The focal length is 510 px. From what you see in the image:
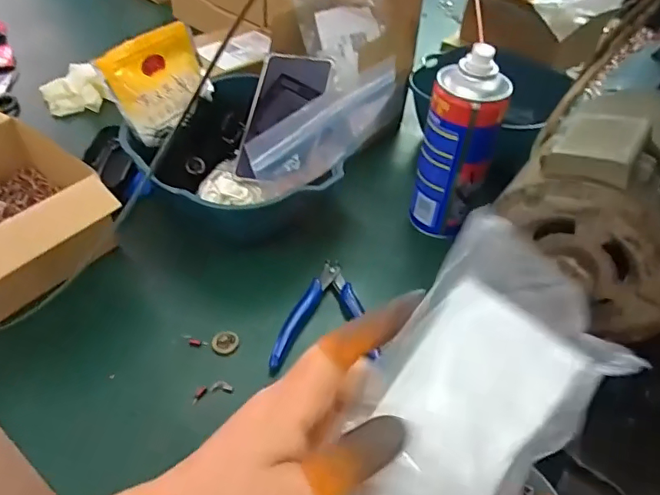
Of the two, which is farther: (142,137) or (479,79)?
(142,137)

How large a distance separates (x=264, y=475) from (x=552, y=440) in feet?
0.45

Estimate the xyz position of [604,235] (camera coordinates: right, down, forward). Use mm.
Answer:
(168, -7, 312)

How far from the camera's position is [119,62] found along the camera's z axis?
472mm

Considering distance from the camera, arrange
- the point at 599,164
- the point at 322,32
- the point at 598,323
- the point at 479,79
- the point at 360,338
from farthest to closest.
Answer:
the point at 322,32 > the point at 479,79 > the point at 598,323 > the point at 599,164 > the point at 360,338

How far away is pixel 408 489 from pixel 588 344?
10.8cm

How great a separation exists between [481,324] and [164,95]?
403 millimetres

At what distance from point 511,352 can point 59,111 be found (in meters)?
0.61

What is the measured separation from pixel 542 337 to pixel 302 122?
26.6 centimetres

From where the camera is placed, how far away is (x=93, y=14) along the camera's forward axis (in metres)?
1.39

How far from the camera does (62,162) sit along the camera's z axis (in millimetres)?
531

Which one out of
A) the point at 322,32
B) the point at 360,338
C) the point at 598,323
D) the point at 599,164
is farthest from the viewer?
the point at 322,32

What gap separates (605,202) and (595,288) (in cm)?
6.2

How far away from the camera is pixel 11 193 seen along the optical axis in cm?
49.2

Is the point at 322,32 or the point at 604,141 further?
the point at 322,32

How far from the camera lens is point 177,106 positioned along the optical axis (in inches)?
20.39

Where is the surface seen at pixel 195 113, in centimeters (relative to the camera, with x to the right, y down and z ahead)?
(-13.8, -13.7, 52.2)

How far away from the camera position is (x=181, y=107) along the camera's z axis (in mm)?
519

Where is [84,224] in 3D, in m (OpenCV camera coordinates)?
(-0.183, -0.017, 0.382)

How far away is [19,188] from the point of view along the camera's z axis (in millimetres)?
495

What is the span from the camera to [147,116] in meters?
0.50

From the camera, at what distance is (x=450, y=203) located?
485mm

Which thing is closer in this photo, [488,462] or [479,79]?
[488,462]
